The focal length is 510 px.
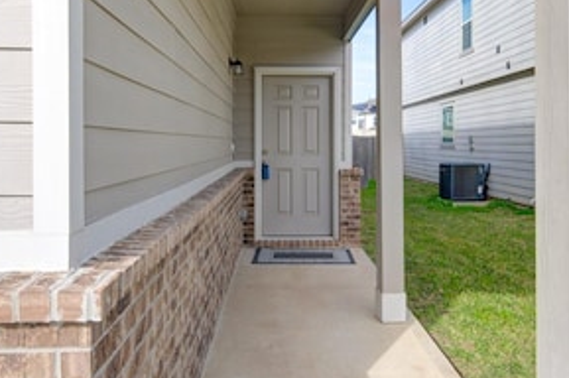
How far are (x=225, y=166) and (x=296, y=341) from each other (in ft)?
7.37

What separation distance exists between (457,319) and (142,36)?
2.83 meters

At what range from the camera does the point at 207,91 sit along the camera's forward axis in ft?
12.4

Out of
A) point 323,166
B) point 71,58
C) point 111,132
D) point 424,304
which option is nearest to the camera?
point 71,58

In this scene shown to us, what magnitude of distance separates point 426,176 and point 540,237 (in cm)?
1318

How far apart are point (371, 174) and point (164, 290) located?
572 inches

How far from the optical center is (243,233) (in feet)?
19.7

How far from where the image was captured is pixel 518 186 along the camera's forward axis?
8.84 meters

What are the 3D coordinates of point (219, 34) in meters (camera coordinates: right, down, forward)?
(-0.55, -1.35, 4.35)

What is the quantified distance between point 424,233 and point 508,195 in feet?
11.2

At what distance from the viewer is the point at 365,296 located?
4.20 metres

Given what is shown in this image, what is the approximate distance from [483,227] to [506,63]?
142 inches

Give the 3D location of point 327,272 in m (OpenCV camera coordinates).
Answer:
(0.43, 0.76, 4.95)

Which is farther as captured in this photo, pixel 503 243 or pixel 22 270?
pixel 503 243

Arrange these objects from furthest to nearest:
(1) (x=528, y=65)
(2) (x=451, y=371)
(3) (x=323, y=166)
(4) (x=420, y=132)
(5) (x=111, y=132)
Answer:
(4) (x=420, y=132), (1) (x=528, y=65), (3) (x=323, y=166), (2) (x=451, y=371), (5) (x=111, y=132)

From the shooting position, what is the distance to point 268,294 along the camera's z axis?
4303 millimetres

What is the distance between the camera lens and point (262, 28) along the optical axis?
5.83 m

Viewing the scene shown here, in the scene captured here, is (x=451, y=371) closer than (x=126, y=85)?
No

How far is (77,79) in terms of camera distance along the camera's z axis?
4.16 feet

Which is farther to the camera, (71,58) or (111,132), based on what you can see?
(111,132)

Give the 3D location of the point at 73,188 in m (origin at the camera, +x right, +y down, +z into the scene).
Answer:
(-0.50, -0.01, 1.28)

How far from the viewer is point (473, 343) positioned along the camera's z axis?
3192 millimetres

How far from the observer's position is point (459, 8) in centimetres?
1122
